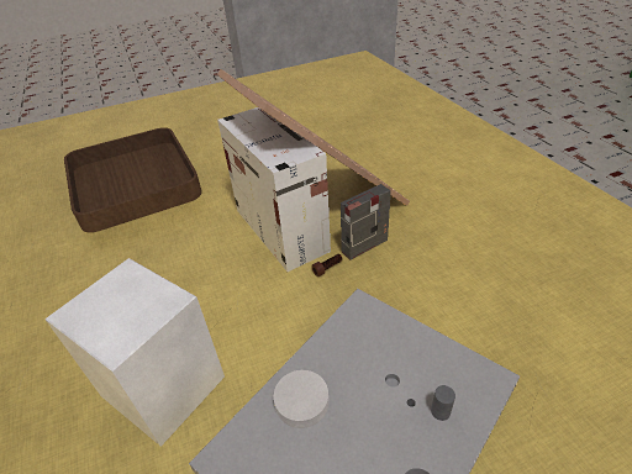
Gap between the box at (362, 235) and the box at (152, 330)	15.3 centimeters
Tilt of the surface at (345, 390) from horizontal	0°
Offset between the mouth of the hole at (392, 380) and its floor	0.5 centimeters
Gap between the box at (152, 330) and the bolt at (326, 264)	11.8 centimeters
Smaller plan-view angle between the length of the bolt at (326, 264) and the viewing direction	58°
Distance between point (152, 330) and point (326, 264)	18.1 centimeters
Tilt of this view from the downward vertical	49°
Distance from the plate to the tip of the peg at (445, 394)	2.1 centimeters
